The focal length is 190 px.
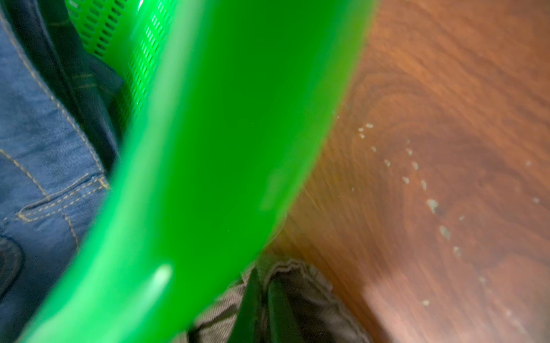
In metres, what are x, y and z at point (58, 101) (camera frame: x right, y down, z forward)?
(-0.127, -0.039, 0.117)

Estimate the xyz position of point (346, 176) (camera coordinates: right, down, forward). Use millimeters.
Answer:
(38, 3, 95)

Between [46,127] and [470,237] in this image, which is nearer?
[470,237]

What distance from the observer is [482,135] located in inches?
2.82

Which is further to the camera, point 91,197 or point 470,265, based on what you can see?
point 91,197

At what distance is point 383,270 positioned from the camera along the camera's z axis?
8.7 cm

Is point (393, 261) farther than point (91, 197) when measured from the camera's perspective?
No

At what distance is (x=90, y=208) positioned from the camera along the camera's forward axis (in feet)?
0.480

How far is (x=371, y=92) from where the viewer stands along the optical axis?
0.090 meters

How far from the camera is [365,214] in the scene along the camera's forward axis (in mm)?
91

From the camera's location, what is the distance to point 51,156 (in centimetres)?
12.6

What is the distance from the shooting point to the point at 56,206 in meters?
0.140

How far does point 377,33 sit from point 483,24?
0.035 metres

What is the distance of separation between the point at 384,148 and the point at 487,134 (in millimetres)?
33

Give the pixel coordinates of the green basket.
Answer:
(223, 149)

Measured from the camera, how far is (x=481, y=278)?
7.2cm

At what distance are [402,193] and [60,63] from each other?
22.0cm
